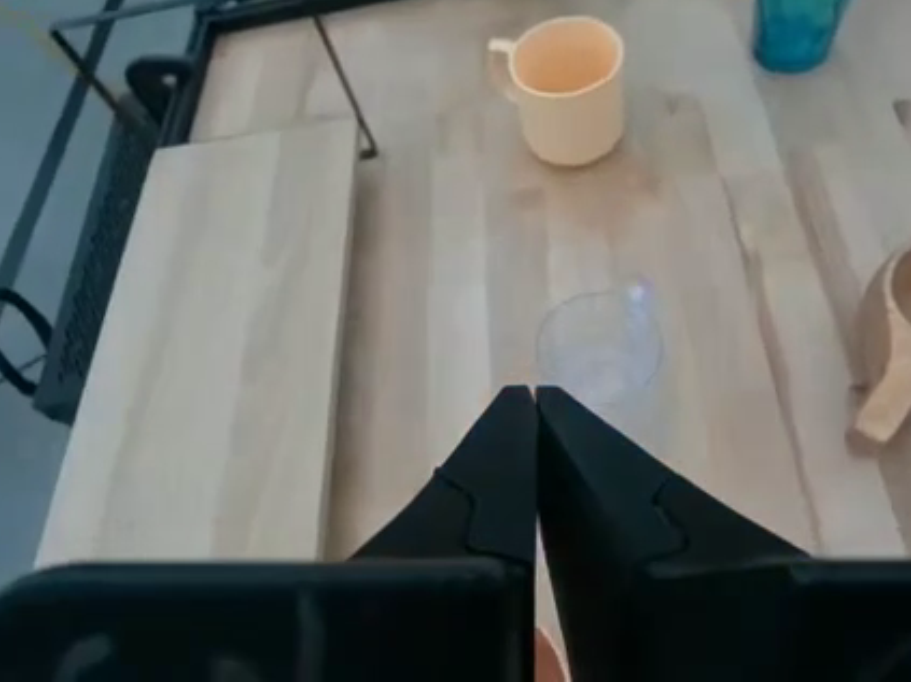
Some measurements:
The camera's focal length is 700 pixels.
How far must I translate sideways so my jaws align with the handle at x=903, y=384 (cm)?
22.2 centimetres to the right, more or less.
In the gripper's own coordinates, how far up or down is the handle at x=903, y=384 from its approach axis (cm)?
Go 11.3 centimetres down.
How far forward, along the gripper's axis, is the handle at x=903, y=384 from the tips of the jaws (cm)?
Close to 23.9 centimetres.
